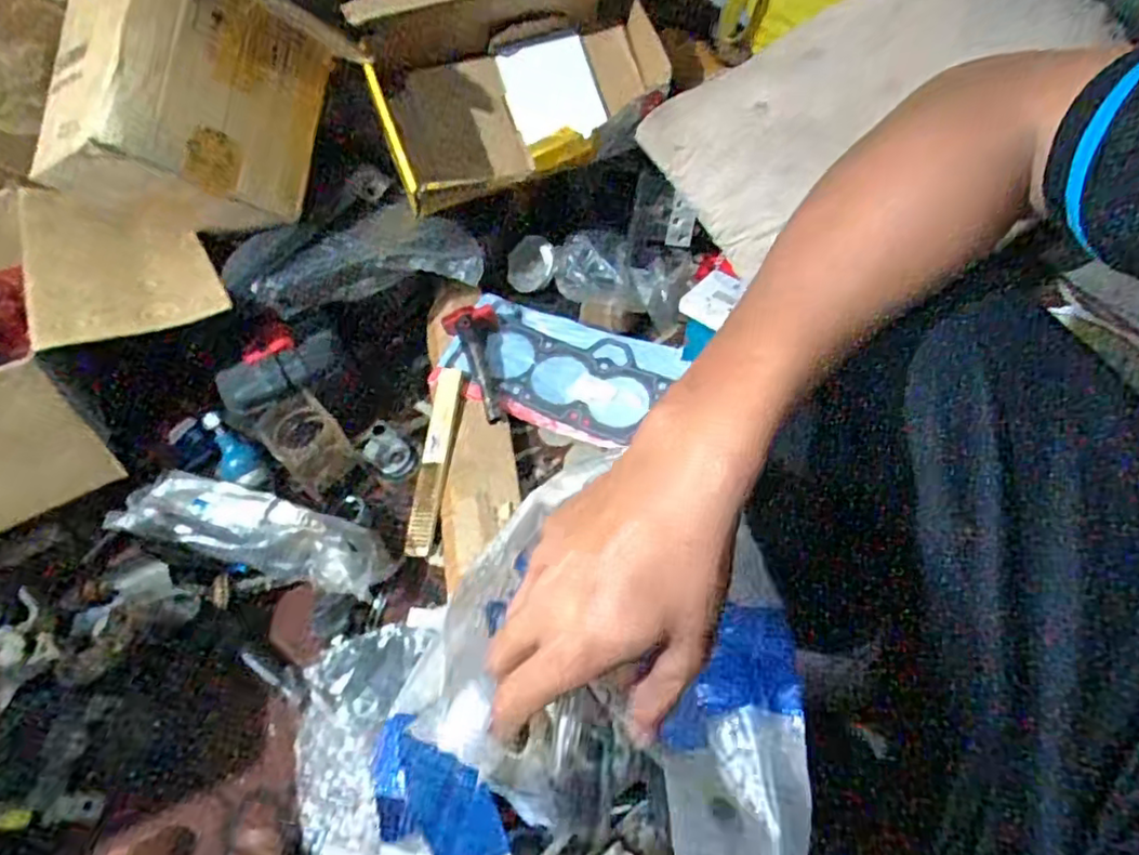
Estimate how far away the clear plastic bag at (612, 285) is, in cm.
95.8
